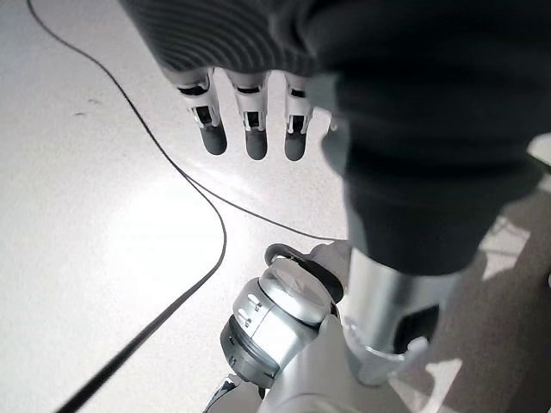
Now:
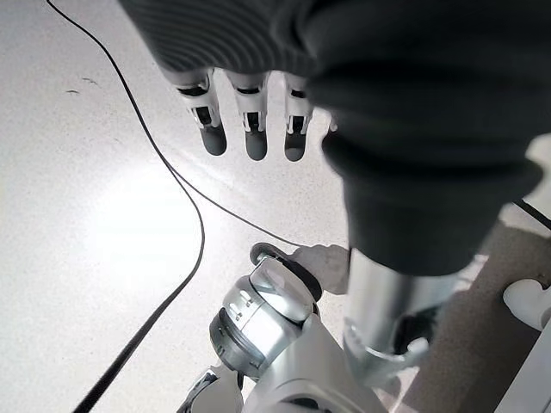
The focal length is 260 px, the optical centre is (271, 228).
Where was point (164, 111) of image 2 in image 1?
[166, 122]
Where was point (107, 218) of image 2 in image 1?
[122, 233]
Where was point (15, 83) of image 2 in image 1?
[28, 112]
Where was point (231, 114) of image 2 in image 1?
[231, 114]
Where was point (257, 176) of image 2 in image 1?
[264, 176]
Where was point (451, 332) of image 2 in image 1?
[492, 325]
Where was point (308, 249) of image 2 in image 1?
[325, 247]
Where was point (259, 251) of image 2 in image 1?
[273, 252]
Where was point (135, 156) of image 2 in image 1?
[143, 169]
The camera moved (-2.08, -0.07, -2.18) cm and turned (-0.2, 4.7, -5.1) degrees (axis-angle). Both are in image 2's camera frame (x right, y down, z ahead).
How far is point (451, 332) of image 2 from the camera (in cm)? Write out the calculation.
In image 1: (492, 325)
Lens distortion: small
Without the rotation = (492, 325) rotated by (0.2, -4.7, 5.1) degrees = (449, 335)
Disparity in y = 335 - 332 = 3 px, too small to triangulate
Estimated depth ≈ 62.3 cm
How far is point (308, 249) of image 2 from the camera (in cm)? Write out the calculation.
In image 1: (325, 247)
Lens distortion: small
Without the rotation = (325, 247) rotated by (0.2, -4.7, 5.1) degrees = (301, 250)
Disparity in x = 301 - 308 = -7 px, too small to triangulate
Estimated depth ≈ 62.8 cm
